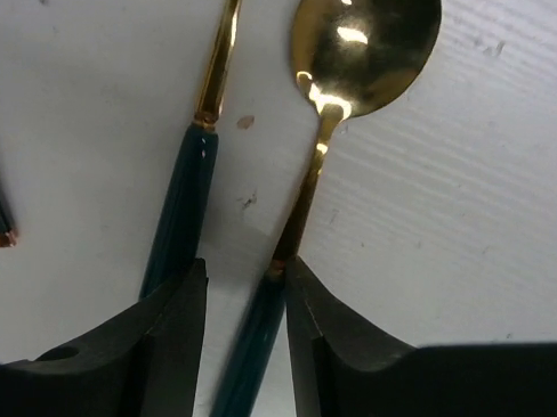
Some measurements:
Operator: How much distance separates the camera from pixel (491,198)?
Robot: About 14.9 cm
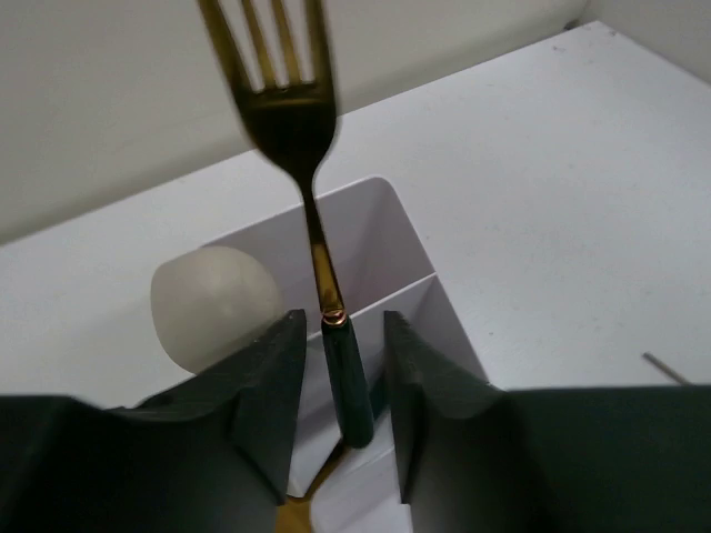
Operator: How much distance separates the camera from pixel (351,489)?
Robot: About 23.4 cm
